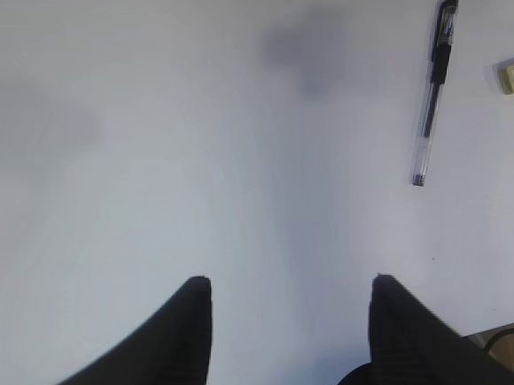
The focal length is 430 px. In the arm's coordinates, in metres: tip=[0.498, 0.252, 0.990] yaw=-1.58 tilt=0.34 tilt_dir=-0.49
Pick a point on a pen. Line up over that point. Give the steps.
Pen: pixel (447, 10)
Spot straight below the gripper: (241, 214)
Gap right in the picture: about 0.162 m
Gap up in the picture: about 0.161 m
Picture right, in the arm's axes = (cos(yaw), sin(yaw)) = (cos(-1.58), sin(-1.58)) = (-0.009, -1.000)
Picture up, in the arm's axes = (-sin(yaw), cos(yaw)) = (1.000, -0.009)
Move = gap right * picture right + gap up * picture up = 0.162 * (-0.009, -1.000) + 0.161 * (1.000, -0.009) = (0.160, -0.163) m
New position = tip + move = (0.498, 0.252) + (0.160, -0.163) = (0.658, 0.089) m
Length of the move = sqrt(0.160^2 + (-0.163)^2) = 0.228 m
Lined up before the move (within 0.02 m)? 0.228 >= 0.02, so no
